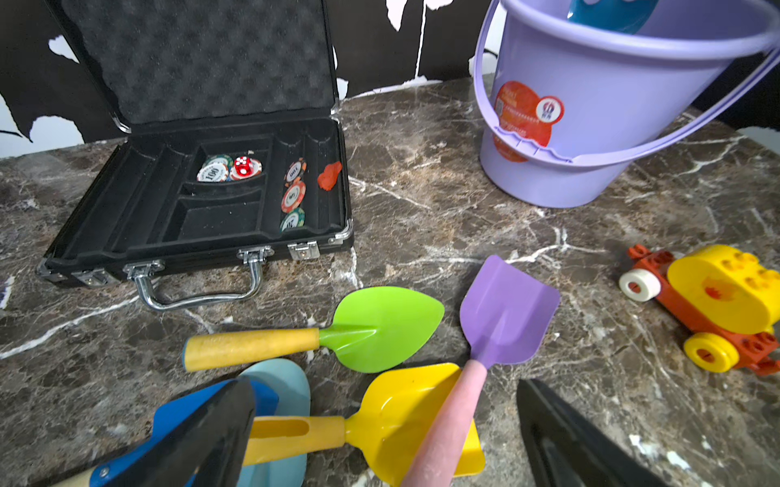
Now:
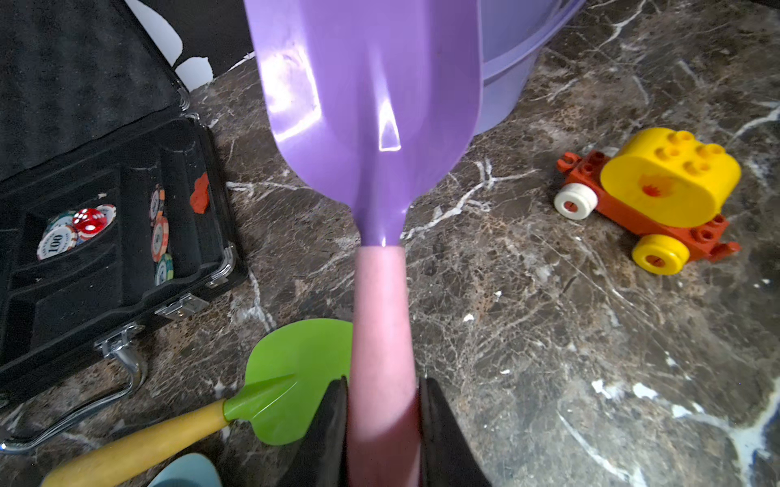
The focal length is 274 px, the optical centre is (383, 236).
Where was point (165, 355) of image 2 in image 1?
[273, 282]
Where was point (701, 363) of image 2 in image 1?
[735, 457]
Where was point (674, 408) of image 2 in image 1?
[703, 484]
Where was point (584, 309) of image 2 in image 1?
[632, 374]
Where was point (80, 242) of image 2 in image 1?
[230, 179]
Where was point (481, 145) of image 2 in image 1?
[561, 216]
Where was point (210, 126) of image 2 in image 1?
[342, 130]
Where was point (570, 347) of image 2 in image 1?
[614, 400]
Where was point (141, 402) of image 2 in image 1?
[248, 309]
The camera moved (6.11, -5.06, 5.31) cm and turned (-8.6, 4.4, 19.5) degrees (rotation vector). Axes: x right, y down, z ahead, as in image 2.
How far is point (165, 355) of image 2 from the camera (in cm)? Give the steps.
Match in image 1: (273, 282)
Lens distortion: small
With the camera's turn undone = (273, 282) rotated by (8.6, -4.4, -19.5) degrees = (266, 280)
Shift in x = 266 - 165 = 101 px
Pixels from centre = 266 - 383 = -117 px
Depth = (focal length × move right - pixels from centre × move ahead) / shift = (274 × 6.11 - (-117) × 5.31) / 101 = (1674.14 - (-621.27)) / 101 = 2295.41 / 101 = 22.7 cm
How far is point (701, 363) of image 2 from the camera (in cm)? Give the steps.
Match in image 1: (735, 457)
Lens distortion: small, but non-square pixels can throw off triangulation
Depth ≈ 17.8 cm
